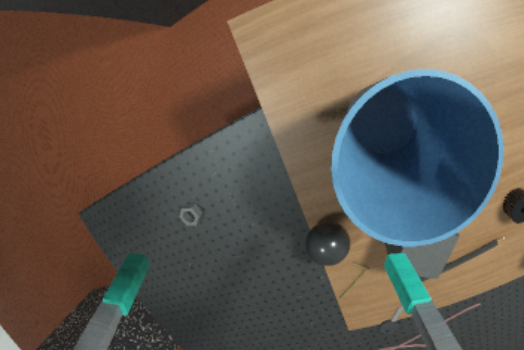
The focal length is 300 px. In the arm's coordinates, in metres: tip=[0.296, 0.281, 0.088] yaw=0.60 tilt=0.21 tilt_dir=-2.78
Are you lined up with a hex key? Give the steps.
Hex key: pixel (358, 277)
Going straight down, the gripper lands at: (302, 154)
Error right in the picture ≈ 0.064 m
Error up in the picture ≈ -0.125 m
Picture right, in the arm's axes = (cos(yaw), sin(yaw)) = (cos(0.60), sin(0.60)) = (0.825, 0.565)
Picture up, in the arm's axes = (-sin(yaw), cos(yaw)) = (-0.565, 0.825)
Move = error right × picture right + error up × picture up = 0.064 × (0.825, 0.565) + (-0.125) × (-0.565, 0.825) = (0.123, -0.067) m
Target = tip + move = (0.296, 0.281) + (0.123, -0.067) = (0.419, 0.214) m
Length of the move = √(0.123² + (-0.067)²) = 0.140 m
Lined up (within 0.02 m)? 0.140 ≥ 0.02, so no
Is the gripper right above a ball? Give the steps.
Ball: pixel (328, 243)
Going straight down, the gripper lands at: (302, 154)
Error right in the picture ≈ 0.028 m
Error up in the picture ≈ -0.062 m
Picture right, in the arm's axes = (cos(yaw), sin(yaw)) = (cos(0.60), sin(0.60)) = (0.825, 0.565)
Picture up, in the arm's axes = (-sin(yaw), cos(yaw)) = (-0.565, 0.825)
Move = error right × picture right + error up × picture up = 0.028 × (0.825, 0.565) + (-0.062) × (-0.565, 0.825) = (0.058, -0.035) m
Target = tip + move = (0.296, 0.281) + (0.058, -0.035) = (0.354, 0.246) m
Length of the move = √(0.058² + (-0.035)²) = 0.068 m
Lined up (within 0.02 m)? 0.068 ≥ 0.02, so no
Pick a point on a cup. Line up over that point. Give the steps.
Cup: pixel (417, 157)
Going straight down, the gripper lands at: (302, 154)
Error right in the picture ≈ 0.089 m
Error up in the picture ≈ 0.014 m
Picture right, in the arm's axes = (cos(yaw), sin(yaw)) = (cos(0.60), sin(0.60)) = (0.825, 0.565)
Picture up, in the arm's axes = (-sin(yaw), cos(yaw)) = (-0.565, 0.825)
Move = error right × picture right + error up × picture up = 0.089 × (0.825, 0.565) + 0.014 × (-0.565, 0.825) = (0.066, 0.062) m
Target = tip + move = (0.296, 0.281) + (0.066, 0.062) = (0.362, 0.343) m
Length of the move = √(0.066² + 0.062²) = 0.091 m
Lined up before the move (within 0.02 m)? 0.091 ≥ 0.02, so no
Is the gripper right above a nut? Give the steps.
Nut: pixel (188, 218)
Going straight down, the gripper lands at: (302, 154)
Error right in the picture ≈ -0.111 m
Error up in the picture ≈ -0.073 m
Picture right, in the arm's axes = (cos(yaw), sin(yaw)) = (cos(0.60), sin(0.60)) = (0.825, 0.565)
Picture up, in the arm's axes = (-sin(yaw), cos(yaw)) = (-0.565, 0.825)
Move = error right × picture right + error up × picture up = -0.111 × (0.825, 0.565) + (-0.073) × (-0.565, 0.825) = (-0.050, -0.123) m
Target = tip + move = (0.296, 0.281) + (-0.050, -0.123) = (0.246, 0.158) m
Length of the move = √((-0.050)² + (-0.123)²) = 0.133 m
Lined up (within 0.02 m)? 0.133 ≥ 0.02, so no
